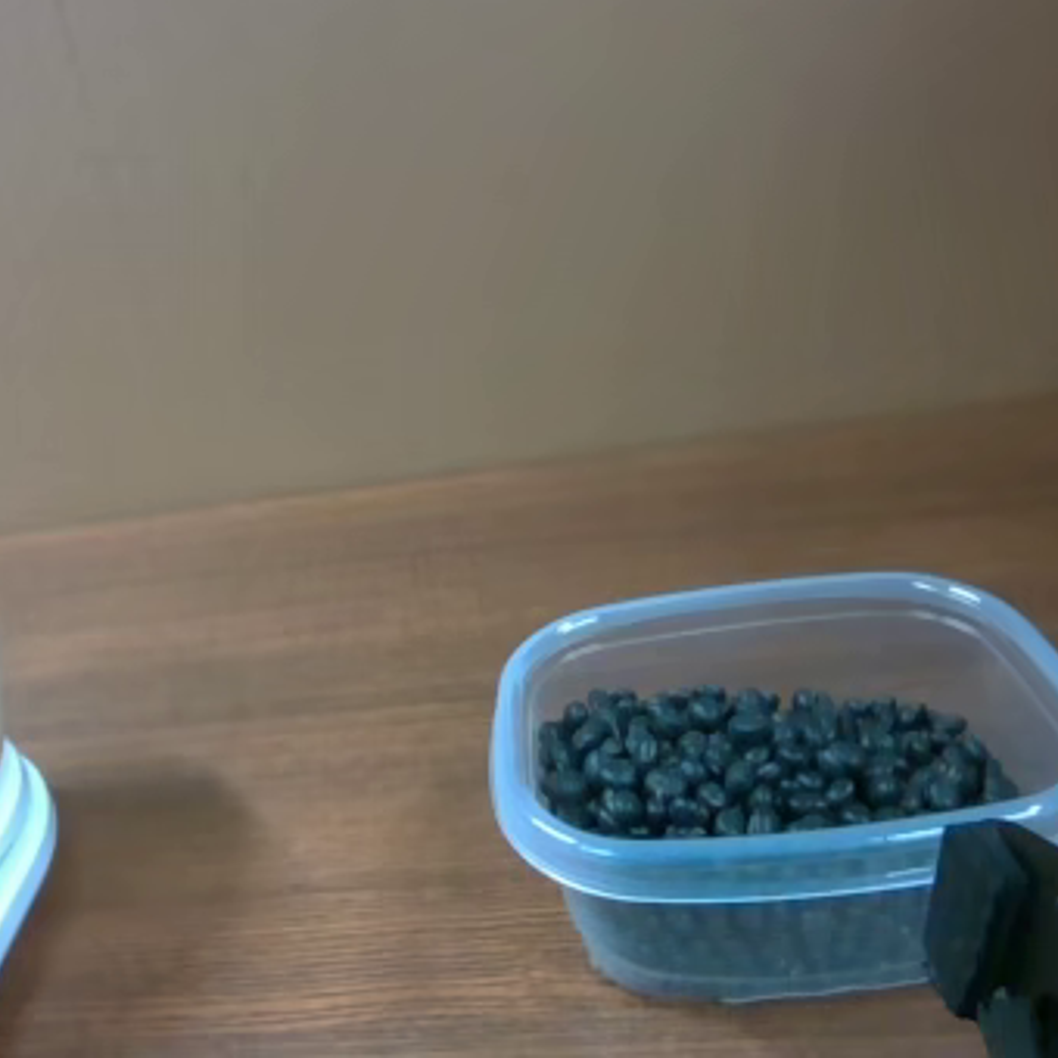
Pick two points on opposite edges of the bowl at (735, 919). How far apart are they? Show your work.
Physical size ≈ 12.1 cm
Edges: (785, 583), (829, 994)
Size in pixels = √((829 − 785)² + (994 − 583)²) = 413 px
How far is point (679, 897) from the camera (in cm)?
23.5
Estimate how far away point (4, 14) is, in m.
0.531
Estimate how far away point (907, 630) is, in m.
0.322
